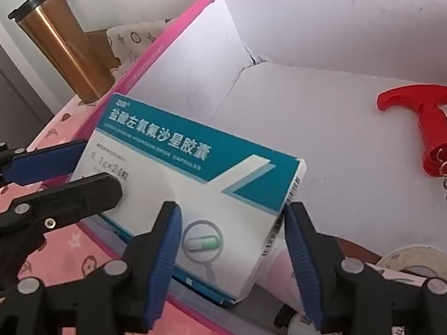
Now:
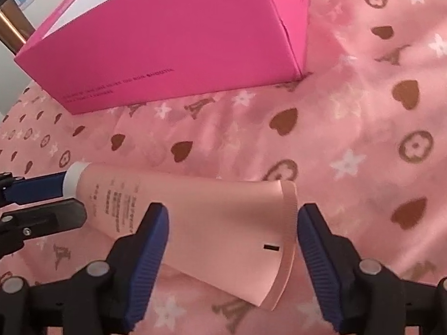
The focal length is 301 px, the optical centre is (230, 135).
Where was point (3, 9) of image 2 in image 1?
[45, 7]
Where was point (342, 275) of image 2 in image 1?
on the gripper
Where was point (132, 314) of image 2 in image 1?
on the gripper
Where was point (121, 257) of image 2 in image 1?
on the gripper
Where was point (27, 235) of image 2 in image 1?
moved
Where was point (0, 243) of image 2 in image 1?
on the gripper
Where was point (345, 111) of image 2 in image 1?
out of view
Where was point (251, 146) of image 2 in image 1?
out of view
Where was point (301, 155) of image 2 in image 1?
out of view
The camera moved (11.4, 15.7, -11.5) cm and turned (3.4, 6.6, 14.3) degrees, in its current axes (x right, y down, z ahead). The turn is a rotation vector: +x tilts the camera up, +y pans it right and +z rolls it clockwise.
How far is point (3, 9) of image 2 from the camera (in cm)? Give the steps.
In image 1: (45, 7)
Lens distortion: too large to triangulate
Estimated depth ≈ 40.8 cm
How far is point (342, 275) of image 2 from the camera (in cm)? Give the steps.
In image 1: it moves with the camera, so can't triangulate
Estimated depth ≈ 7.1 cm
